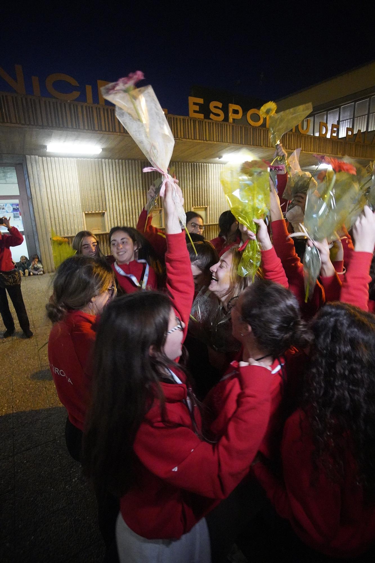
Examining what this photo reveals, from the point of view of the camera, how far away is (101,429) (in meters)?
0.92

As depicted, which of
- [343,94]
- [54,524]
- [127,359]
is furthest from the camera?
[343,94]

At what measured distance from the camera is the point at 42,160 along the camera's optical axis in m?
8.30

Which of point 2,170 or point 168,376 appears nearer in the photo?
point 168,376

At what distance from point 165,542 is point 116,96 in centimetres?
179

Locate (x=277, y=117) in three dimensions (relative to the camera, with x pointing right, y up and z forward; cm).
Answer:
(72, 131, 217)

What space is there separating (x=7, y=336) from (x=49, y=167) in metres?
6.01

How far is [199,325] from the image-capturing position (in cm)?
215

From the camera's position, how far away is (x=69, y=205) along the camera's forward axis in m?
8.87

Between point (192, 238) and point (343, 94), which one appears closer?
point (192, 238)

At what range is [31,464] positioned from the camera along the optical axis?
2.30 m

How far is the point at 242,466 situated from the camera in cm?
95

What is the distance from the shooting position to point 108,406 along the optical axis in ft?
3.00

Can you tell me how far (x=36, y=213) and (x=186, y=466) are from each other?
9.28m

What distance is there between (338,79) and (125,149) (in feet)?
45.5

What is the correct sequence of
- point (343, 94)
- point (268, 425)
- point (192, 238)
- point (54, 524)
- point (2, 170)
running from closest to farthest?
point (268, 425) < point (54, 524) < point (192, 238) < point (2, 170) < point (343, 94)

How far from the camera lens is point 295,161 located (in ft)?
8.11

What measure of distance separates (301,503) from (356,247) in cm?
119

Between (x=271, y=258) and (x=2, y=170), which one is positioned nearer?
(x=271, y=258)

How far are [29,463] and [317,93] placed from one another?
66.1 feet

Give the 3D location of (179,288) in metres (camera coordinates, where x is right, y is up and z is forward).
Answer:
(-0.05, -0.04, 1.53)

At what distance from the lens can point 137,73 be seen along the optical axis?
123cm

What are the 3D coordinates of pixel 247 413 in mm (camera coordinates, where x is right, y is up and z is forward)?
(214, -467, 966)
